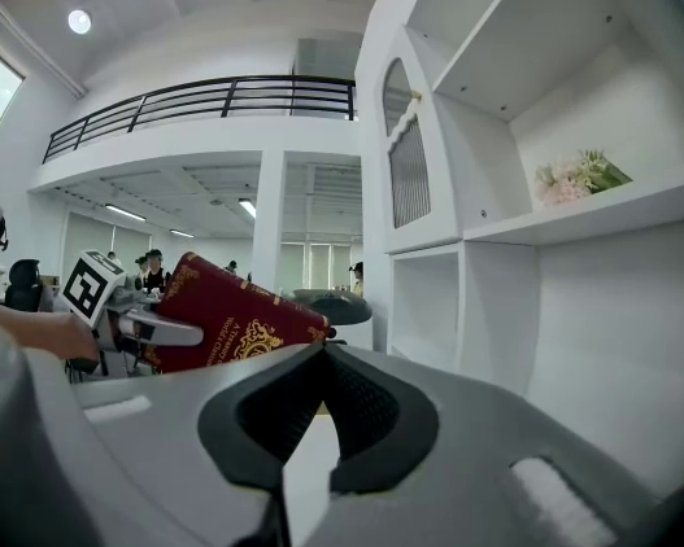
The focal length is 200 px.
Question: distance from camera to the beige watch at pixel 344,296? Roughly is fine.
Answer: I can't find the beige watch in this picture.

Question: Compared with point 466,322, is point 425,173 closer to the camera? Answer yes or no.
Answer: No.

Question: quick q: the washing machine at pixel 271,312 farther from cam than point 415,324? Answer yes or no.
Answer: This photo doesn't show any washing machine.

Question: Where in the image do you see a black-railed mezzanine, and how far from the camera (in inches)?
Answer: 208,99, 60 in

